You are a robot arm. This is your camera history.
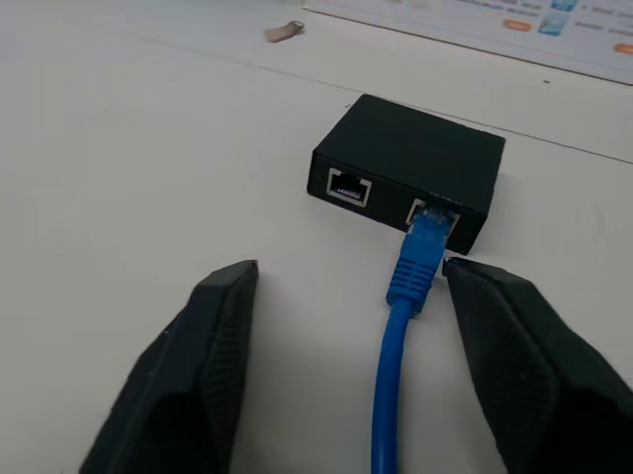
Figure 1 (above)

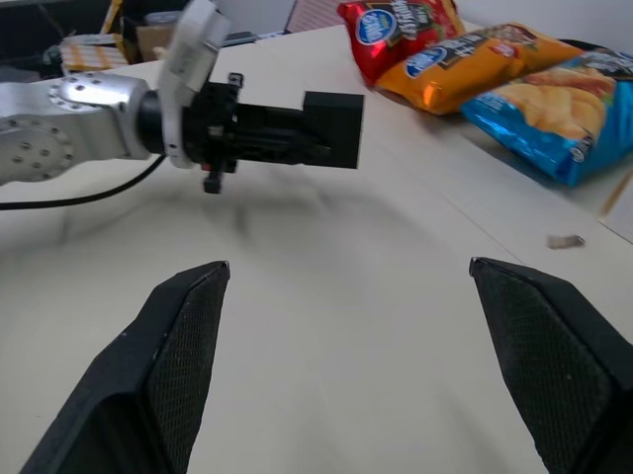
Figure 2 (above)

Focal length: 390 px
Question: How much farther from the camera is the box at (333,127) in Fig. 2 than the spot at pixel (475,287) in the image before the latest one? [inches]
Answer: 7 inches

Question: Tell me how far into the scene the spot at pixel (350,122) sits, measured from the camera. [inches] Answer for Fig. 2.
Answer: 11 inches

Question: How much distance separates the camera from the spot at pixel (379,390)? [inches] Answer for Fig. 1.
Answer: 3 inches

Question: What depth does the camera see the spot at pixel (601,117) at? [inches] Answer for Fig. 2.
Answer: 13 inches

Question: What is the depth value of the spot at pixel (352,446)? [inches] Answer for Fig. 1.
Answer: 3 inches

